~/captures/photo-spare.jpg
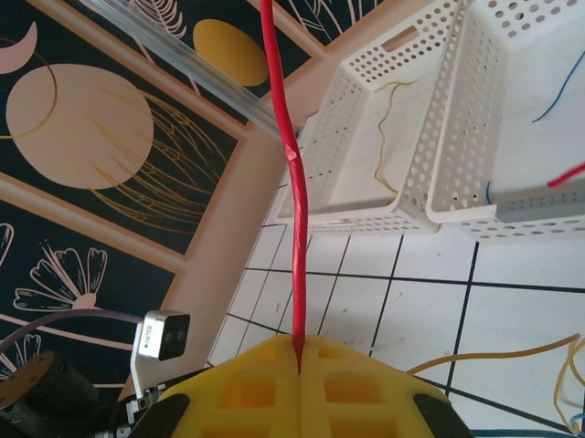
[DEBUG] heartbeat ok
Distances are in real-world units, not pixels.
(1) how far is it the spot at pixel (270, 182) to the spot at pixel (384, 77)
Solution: 387 mm.
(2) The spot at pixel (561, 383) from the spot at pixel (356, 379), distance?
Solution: 274 mm.
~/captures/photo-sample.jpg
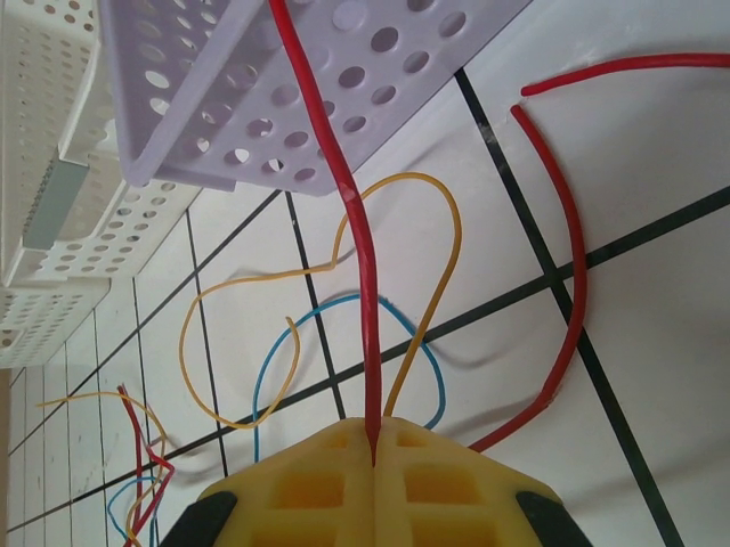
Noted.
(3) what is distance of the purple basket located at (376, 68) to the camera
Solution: 140 mm.
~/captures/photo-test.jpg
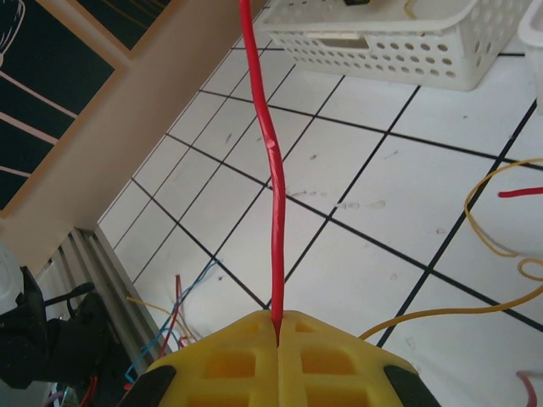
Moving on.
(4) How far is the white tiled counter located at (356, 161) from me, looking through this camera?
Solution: 324 mm.
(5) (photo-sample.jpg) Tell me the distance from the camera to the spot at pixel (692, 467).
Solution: 103 mm.
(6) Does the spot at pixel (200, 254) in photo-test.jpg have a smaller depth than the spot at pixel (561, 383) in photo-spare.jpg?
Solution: Nope.
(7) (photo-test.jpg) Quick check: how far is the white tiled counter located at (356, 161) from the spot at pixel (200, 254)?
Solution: 203 mm.
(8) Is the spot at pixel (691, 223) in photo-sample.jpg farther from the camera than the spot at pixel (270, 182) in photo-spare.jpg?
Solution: Nope.
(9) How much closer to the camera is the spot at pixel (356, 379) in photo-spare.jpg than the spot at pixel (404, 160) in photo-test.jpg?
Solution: 223 mm.
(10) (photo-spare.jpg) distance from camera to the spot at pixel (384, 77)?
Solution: 638 mm.
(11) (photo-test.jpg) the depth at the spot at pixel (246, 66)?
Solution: 551 mm.
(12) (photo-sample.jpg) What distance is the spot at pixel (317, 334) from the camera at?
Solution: 198 mm.
